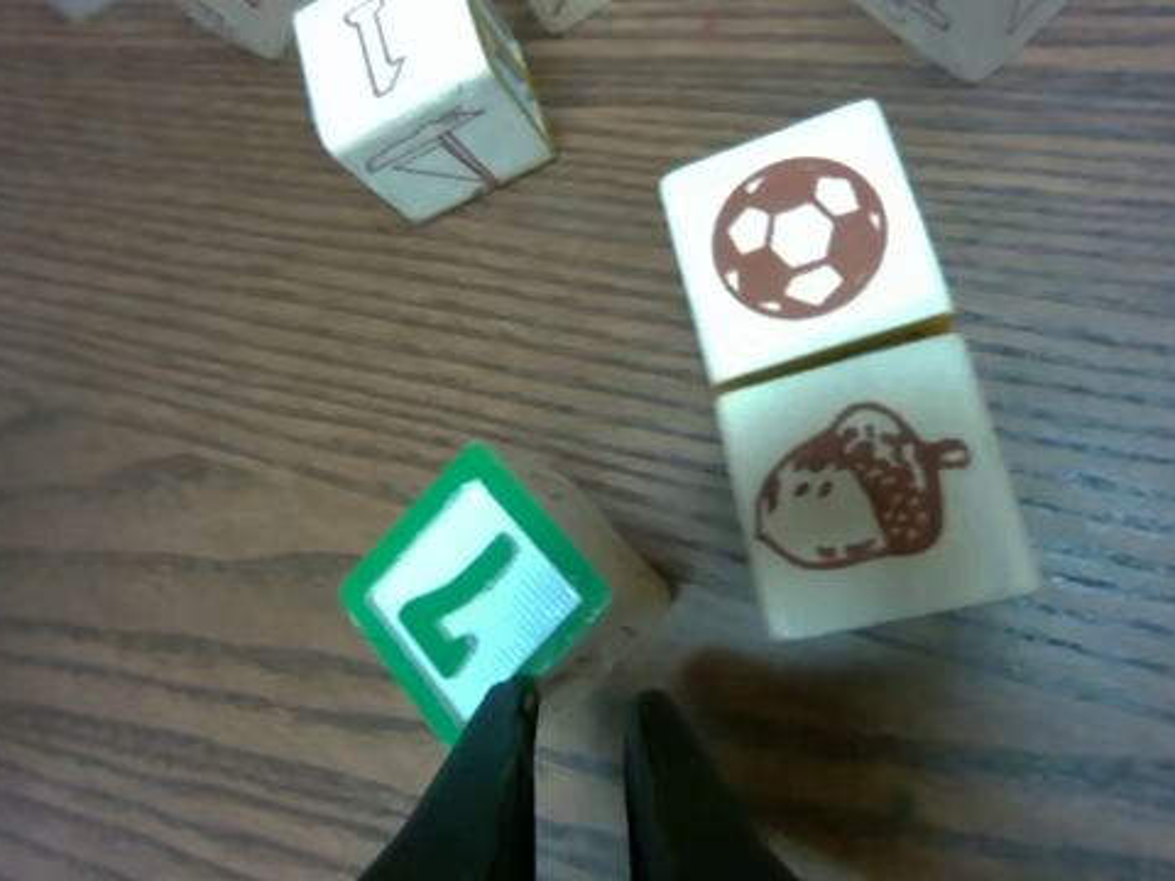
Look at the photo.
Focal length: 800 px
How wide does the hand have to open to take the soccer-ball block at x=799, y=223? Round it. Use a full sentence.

Width-wise, the soccer-ball block at x=799, y=223 comes in at 2 centimeters.

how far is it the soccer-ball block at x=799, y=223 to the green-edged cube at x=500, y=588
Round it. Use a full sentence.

The distance separating the soccer-ball block at x=799, y=223 and the green-edged cube at x=500, y=588 is roughly 6 centimeters.

